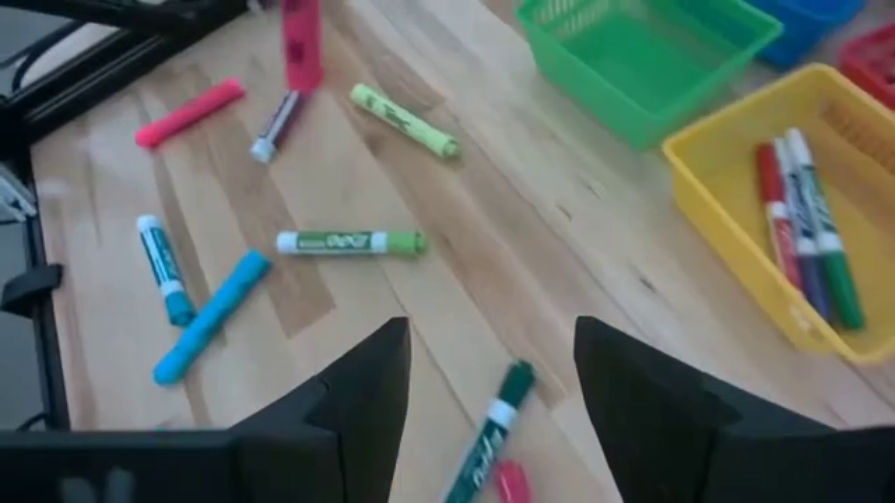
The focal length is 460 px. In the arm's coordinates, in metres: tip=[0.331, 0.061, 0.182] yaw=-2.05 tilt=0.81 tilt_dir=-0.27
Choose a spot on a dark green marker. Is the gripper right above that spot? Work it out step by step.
Dark green marker: pixel (492, 414)
Going straight down, the gripper lands at: (534, 410)
Error right in the image ≈ -0.025 m
Error up in the image ≈ -0.003 m
Image right, in the arm's axes = (cos(yaw), sin(yaw)) = (cos(-2.05), sin(-2.05)) = (-0.461, -0.887)
Image up, in the arm's axes = (-sin(yaw), cos(yaw)) = (0.887, -0.461)
Move = error right × image right + error up × image up = -0.025 × (-0.461, -0.887) + (-0.003) × (0.887, -0.461) = (0.009, 0.024) m
New position = tip + move = (0.331, 0.061) + (0.009, 0.024) = (0.340, 0.085) m
Distance to move = √(0.009² + 0.024²) = 0.026 m
Lined up (within 0.02 m)? 0.026 ≥ 0.02, so no
